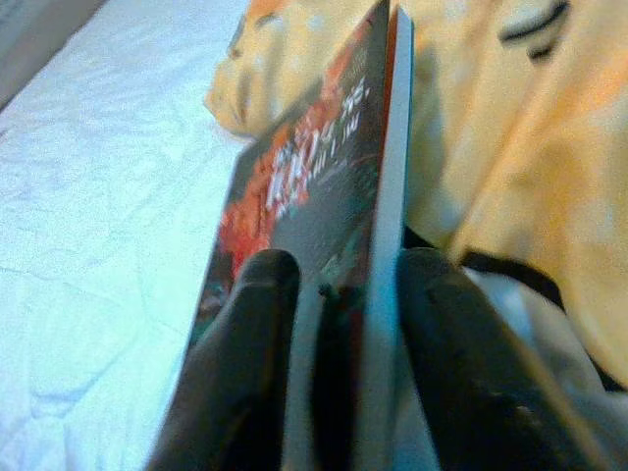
**What's the depth of the book at [315, 185] in this frame?**
~157 mm.

**What depth does the camera see the point at [308, 163] at?**
~172 mm.

**Is it the point at [469, 308] or the point at [109, 409] that's farther from the camera?**
The point at [109, 409].

**Work out how much farther the point at [104, 251] lies from the camera than the point at [440, 91] does.**
~151 mm.

**How far does the camera sit from the point at [142, 331]?**
~226 mm.

